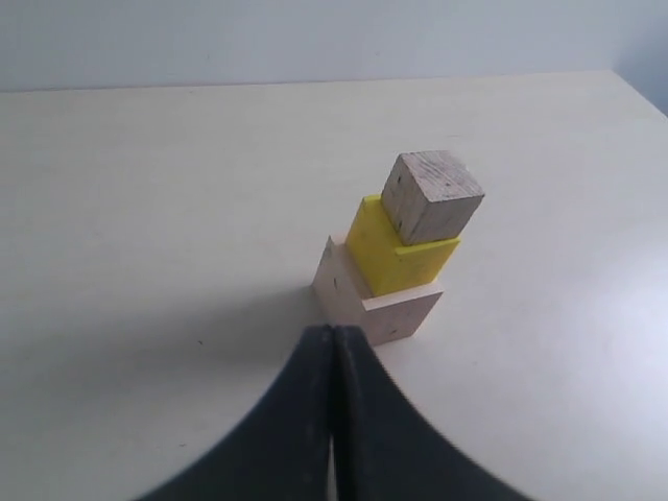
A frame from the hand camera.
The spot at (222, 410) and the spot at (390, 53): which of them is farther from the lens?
The spot at (390, 53)
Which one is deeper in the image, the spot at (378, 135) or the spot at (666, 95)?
The spot at (666, 95)
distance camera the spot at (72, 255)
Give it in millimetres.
476 millimeters
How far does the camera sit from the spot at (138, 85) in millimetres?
650 millimeters
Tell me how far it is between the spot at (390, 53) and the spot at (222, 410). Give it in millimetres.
563 millimeters
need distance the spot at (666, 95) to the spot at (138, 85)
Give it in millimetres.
1111 millimeters
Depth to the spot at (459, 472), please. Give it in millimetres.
65 millimeters
